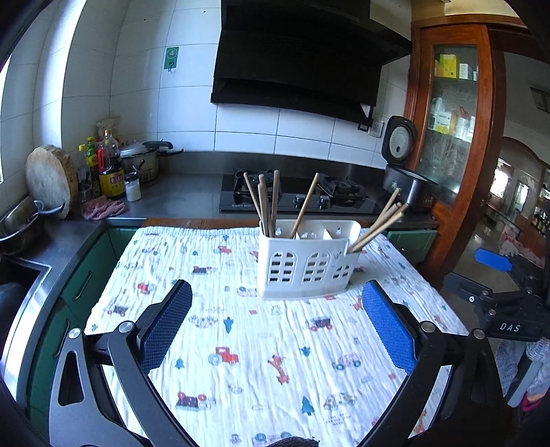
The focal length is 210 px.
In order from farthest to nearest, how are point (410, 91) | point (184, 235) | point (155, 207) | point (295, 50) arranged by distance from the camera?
point (410, 91) → point (295, 50) → point (155, 207) → point (184, 235)

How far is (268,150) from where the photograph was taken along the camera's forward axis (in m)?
1.12

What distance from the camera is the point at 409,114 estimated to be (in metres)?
1.08

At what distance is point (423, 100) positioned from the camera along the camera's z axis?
952 mm

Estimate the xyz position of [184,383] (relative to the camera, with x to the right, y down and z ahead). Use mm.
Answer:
(-132, 228, 212)

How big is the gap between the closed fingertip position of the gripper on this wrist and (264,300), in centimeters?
28.3

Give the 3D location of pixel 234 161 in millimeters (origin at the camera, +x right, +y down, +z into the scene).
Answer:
(-231, -323, 1090)

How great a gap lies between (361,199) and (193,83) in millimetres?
1054

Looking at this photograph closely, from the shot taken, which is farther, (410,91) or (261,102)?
(410,91)

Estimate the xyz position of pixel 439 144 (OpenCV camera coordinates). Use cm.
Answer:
(98.9, -47.0, 94.7)

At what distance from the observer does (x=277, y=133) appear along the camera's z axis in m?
1.08

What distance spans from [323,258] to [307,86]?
916mm

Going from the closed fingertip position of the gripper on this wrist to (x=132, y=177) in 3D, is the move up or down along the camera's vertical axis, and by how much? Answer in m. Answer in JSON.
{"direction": "up", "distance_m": 0.209}

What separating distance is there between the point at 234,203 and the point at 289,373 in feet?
2.05

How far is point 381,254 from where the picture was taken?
1.873 ft

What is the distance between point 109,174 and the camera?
25.16 inches

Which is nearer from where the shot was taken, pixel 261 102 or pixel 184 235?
pixel 184 235

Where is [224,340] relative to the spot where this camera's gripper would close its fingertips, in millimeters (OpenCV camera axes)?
(-85, 156, 164)

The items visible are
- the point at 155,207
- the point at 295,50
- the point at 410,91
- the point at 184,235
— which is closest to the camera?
the point at 184,235

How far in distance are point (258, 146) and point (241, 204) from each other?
0.47 metres

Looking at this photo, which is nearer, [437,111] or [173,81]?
[173,81]

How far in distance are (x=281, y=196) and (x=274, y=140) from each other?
0.39 m

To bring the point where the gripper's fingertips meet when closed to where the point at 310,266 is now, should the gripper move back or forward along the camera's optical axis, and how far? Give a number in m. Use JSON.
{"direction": "forward", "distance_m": 0.232}

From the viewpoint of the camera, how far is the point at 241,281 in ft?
1.40

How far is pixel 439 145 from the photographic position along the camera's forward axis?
0.95 metres

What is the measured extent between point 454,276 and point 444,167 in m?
1.22

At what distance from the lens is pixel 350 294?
41.9cm
